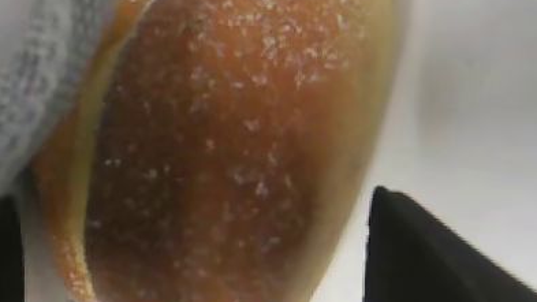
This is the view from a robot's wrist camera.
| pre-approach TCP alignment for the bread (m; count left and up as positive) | (-0.005, 0.022) |
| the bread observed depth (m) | 0.110 |
